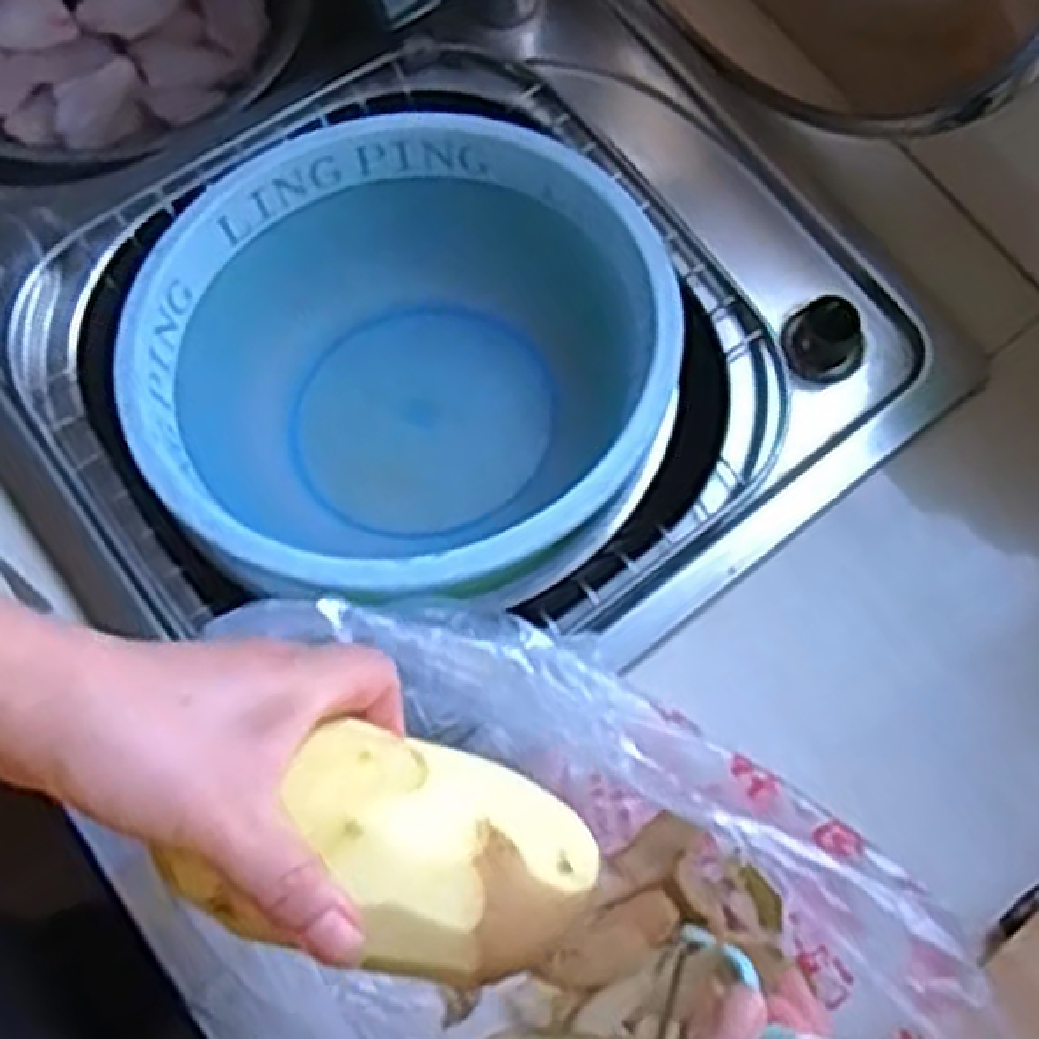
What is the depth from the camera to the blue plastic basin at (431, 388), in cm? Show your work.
Opposite edges: (114, 359), (683, 359)
Actual span across the view ≈ 27.0 cm
Span in the image = 683 - 114 = 569 px
Focal length ≈ 1340 px
Depth = focal length * actual span / span in the image = 1340 * 27.0 / 569 = 63.6 cm
